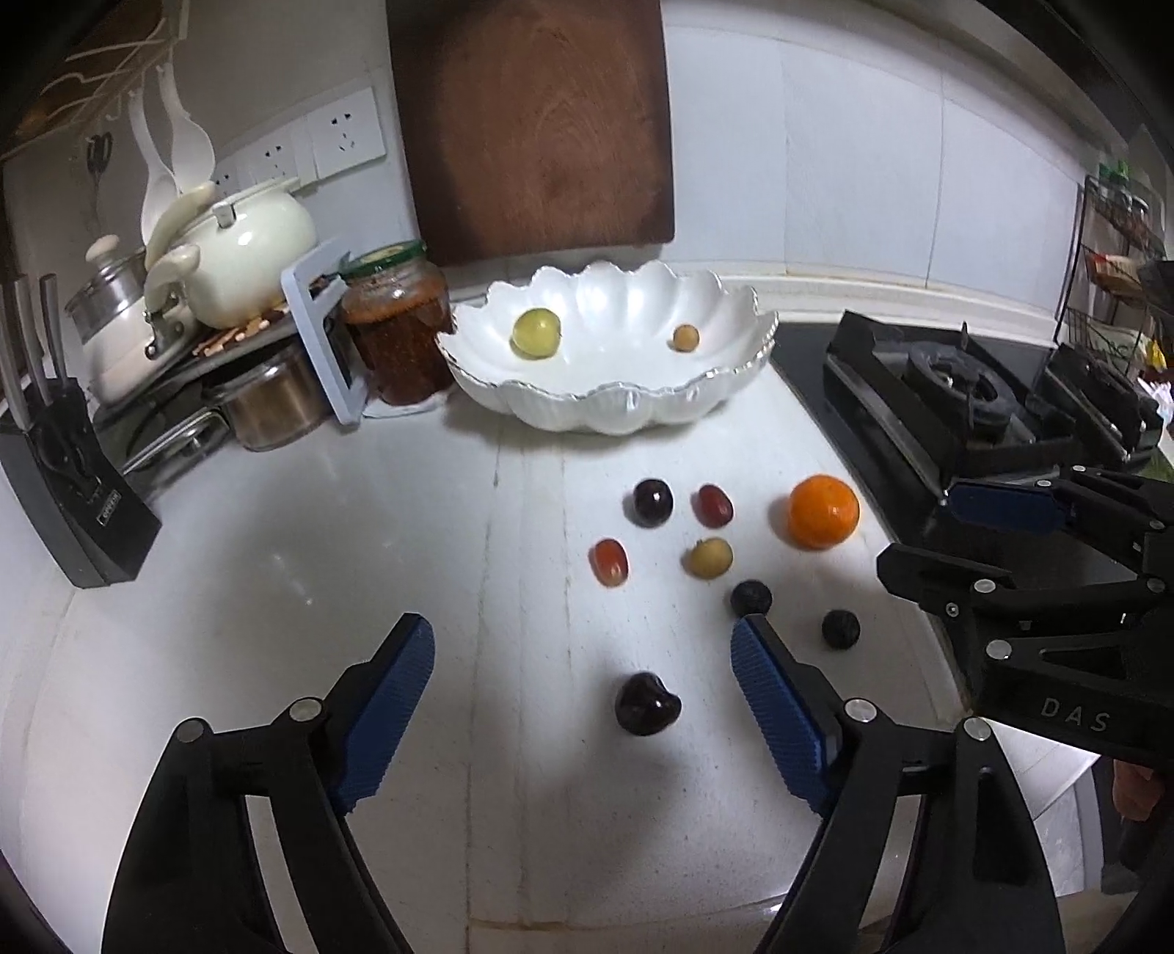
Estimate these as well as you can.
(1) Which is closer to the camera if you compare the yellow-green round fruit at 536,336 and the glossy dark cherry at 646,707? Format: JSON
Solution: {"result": "glossy dark cherry"}
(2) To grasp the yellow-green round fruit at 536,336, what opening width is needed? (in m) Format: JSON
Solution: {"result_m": 0.045}
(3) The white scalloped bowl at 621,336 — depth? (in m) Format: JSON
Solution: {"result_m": 0.444}
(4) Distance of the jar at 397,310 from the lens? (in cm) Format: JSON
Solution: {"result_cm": 33.2}
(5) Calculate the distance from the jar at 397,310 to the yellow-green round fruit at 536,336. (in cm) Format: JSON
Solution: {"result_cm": 13.0}
